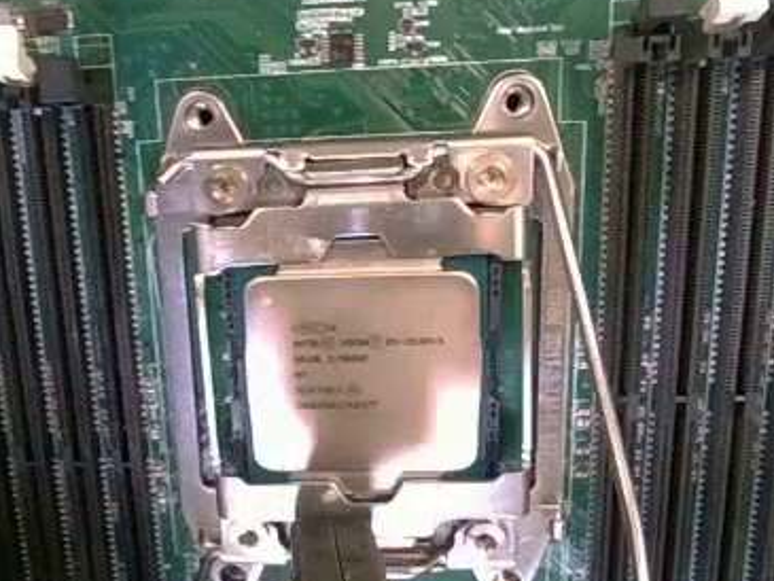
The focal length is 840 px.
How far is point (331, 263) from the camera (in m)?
0.151
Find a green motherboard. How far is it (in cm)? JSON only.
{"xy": [437, 9], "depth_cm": 14.2}
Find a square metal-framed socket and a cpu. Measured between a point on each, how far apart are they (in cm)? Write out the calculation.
Square metal-framed socket: pixel (189, 329), depth ≈ 16.2 cm
Cpu: pixel (363, 374), depth ≈ 15.6 cm
Difference across the image ≈ 3.4 cm
Depth difference = 16.2 − 15.6 = 0.6 cm
Distance = √(difference across the image² + depth difference²) = √(3.4² + 0.6²) = 3.5 cm
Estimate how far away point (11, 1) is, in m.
0.151
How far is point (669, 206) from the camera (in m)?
0.143
